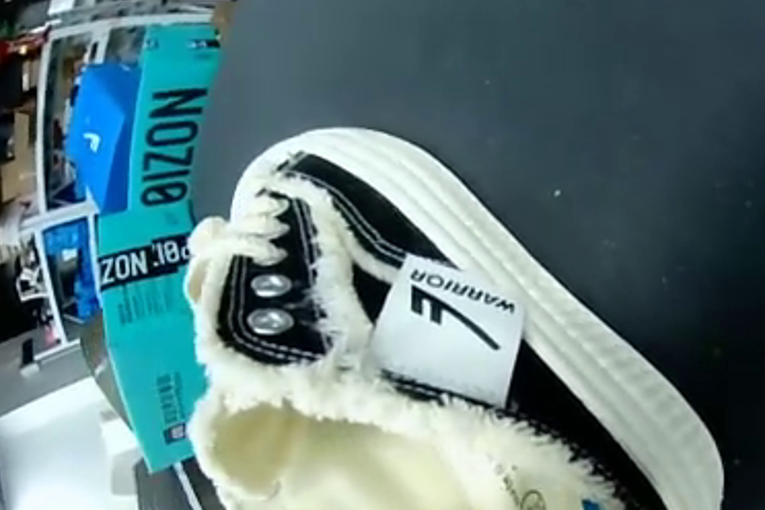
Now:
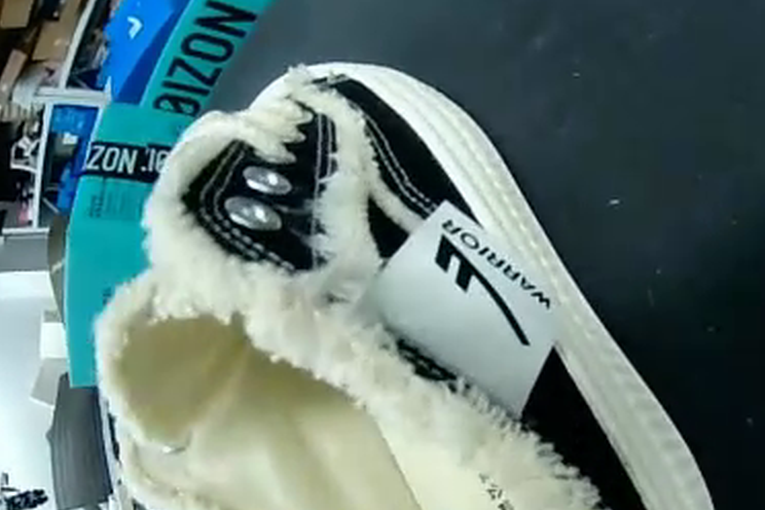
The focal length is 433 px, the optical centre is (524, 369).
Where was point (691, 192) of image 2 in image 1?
[618, 164]
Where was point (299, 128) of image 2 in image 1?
[280, 219]
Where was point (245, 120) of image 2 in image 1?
[235, 233]
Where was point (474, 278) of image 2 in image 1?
[444, 311]
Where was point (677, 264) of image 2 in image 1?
[623, 232]
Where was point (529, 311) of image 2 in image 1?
[495, 321]
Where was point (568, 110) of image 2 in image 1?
[497, 119]
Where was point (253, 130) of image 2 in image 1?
[245, 240]
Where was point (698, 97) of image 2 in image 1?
[600, 73]
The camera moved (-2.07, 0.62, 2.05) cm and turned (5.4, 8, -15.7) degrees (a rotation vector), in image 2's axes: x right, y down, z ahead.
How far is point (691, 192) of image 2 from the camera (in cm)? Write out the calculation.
In image 1: (618, 164)
Lens distortion: too large to triangulate
Depth ≈ 10.6 cm
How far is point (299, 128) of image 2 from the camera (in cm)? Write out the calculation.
In image 1: (280, 219)
Lens distortion: too large to triangulate
Depth ≈ 9.7 cm
